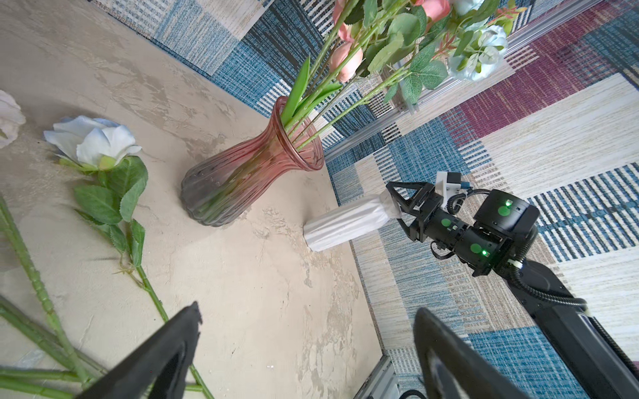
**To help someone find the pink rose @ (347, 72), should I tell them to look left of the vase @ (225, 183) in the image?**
no

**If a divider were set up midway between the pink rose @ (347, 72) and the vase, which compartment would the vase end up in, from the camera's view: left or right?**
left

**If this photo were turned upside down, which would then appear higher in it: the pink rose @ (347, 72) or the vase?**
the vase

